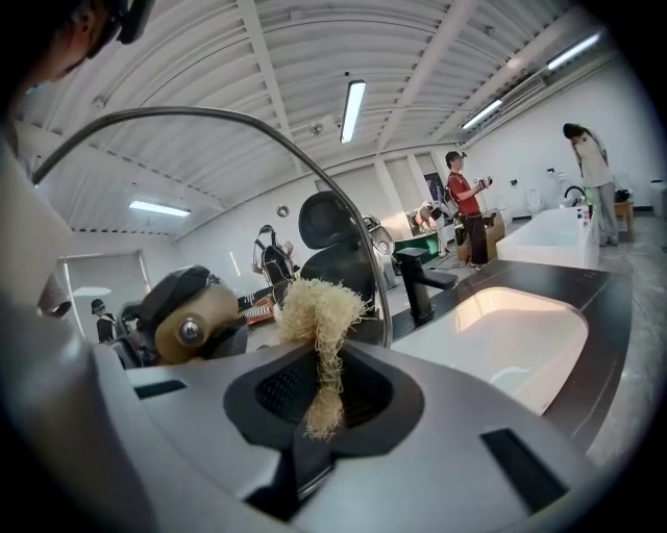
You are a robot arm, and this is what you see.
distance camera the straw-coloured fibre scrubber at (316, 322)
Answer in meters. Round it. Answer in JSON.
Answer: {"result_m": 0.10}
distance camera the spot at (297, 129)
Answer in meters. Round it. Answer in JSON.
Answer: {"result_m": 1.73}
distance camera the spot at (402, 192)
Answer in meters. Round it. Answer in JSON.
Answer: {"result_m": 3.42}
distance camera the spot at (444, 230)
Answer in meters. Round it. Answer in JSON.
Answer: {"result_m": 2.83}
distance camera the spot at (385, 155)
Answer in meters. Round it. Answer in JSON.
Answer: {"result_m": 3.27}
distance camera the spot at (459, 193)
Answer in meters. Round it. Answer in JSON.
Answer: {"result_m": 1.60}
